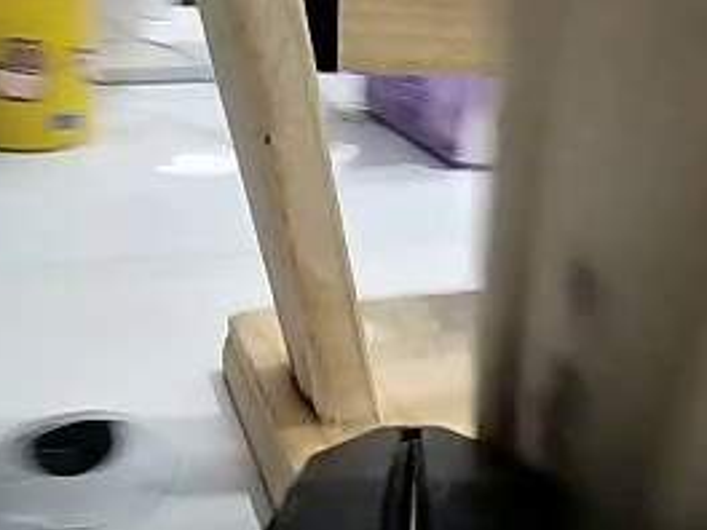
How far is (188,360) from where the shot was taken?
12.16 inches

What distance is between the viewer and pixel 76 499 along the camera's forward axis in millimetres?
234

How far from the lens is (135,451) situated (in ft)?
0.838

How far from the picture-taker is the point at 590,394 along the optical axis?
0.074 meters

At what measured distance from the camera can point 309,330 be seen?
21.8 cm

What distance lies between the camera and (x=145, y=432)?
0.264m

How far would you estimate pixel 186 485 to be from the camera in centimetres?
24.7

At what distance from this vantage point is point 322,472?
0.080 metres
